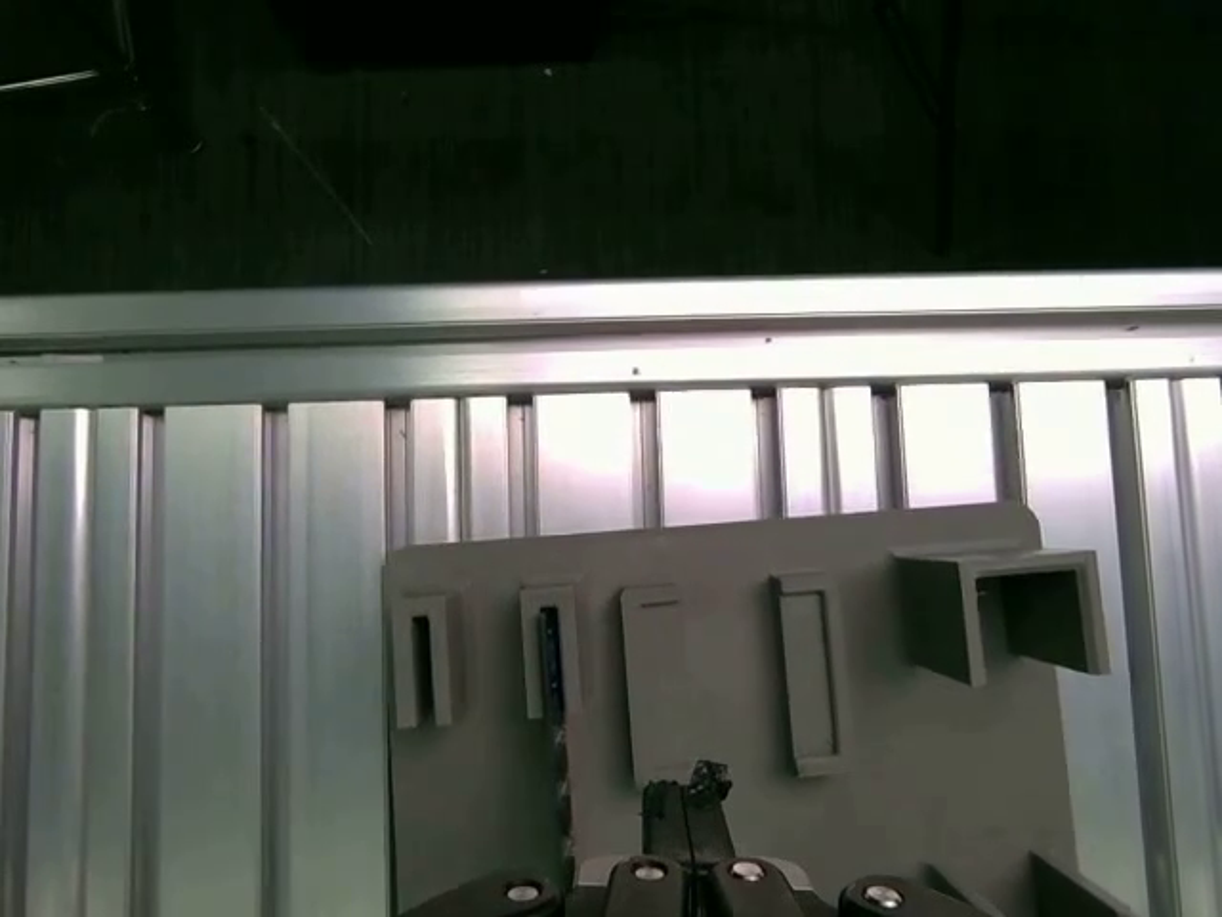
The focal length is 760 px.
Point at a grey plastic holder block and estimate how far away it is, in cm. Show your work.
Position in the image: (426, 625)
Opposite edges: (424, 597), (430, 717)
Size in the image = √((430 - 424)² + (717 - 597)²) = 120 px
Actual size ≈ 3.5 cm
Distance from the camera = focal length × actual size / size in the image = 760 × 3.5 / 120 = 22.2 cm
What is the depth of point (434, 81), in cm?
105.2
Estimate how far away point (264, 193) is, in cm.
103.3
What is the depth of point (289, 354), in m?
0.239
